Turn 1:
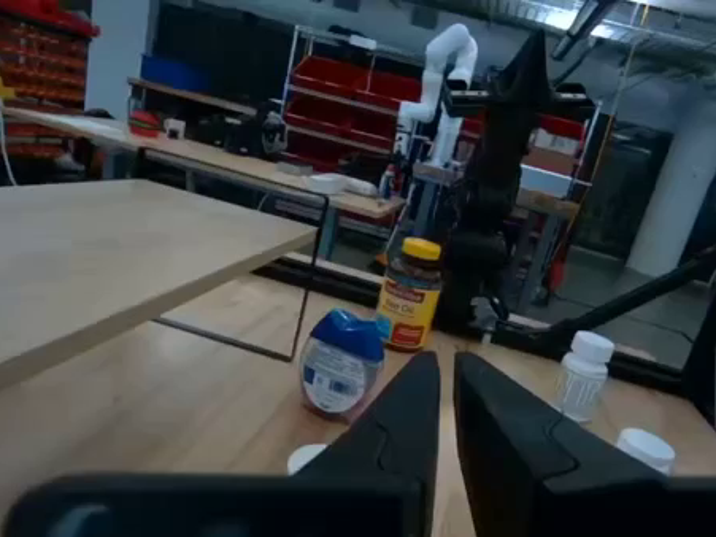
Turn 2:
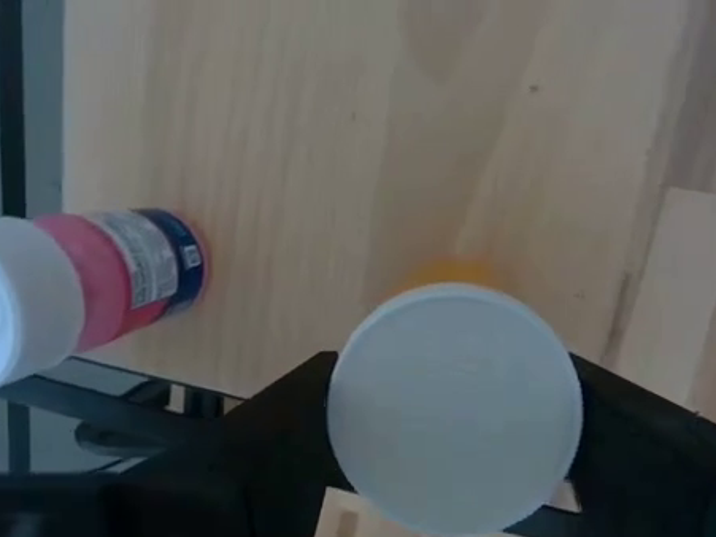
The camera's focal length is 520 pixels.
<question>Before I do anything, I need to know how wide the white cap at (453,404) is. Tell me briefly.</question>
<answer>The real width of the white cap at (453,404) is roughly 4.4 centimetres.</answer>
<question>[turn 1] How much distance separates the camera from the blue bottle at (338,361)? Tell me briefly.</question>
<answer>The distance from the camera to the blue bottle at (338,361) is 43.7 centimetres.</answer>
